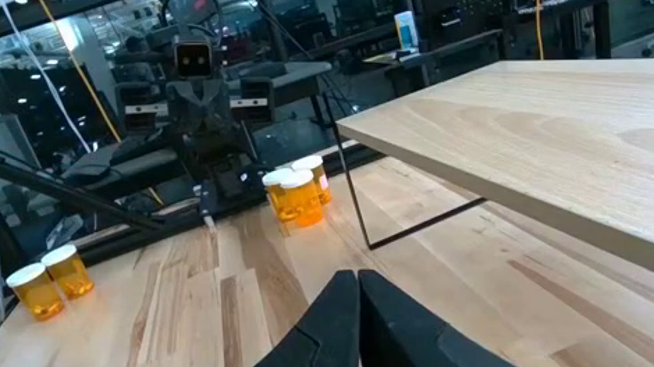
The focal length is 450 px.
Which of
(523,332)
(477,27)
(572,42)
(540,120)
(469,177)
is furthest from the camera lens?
(572,42)

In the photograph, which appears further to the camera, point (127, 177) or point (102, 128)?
point (102, 128)

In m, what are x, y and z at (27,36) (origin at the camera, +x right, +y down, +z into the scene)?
(-2.304, -1.125, 3.451)

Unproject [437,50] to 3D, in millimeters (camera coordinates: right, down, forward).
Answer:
(585, -701, 2435)

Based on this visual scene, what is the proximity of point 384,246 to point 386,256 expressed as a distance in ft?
0.071

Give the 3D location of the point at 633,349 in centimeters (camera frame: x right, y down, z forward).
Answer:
(19.4, 10.5, 27.9)

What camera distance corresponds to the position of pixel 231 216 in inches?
28.79

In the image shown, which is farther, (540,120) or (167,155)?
(167,155)

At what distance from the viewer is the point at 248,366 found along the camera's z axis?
1.220 ft

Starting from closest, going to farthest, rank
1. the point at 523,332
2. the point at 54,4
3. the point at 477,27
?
1. the point at 523,332
2. the point at 477,27
3. the point at 54,4

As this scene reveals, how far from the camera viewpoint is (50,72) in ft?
11.481

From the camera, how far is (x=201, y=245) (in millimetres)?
656

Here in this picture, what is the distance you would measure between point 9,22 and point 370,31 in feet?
9.101

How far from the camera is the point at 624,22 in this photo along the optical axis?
3.772m

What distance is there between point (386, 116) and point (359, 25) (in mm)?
3060

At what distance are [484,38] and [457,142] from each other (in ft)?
7.790

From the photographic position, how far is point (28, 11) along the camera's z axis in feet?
11.435

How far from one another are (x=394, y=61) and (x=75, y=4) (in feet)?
8.578

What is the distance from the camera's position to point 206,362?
1.293ft

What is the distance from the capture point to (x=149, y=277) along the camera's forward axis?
605 millimetres

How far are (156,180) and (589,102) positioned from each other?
3.262 feet

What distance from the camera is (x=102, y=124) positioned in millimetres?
3618

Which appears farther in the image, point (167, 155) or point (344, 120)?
point (167, 155)
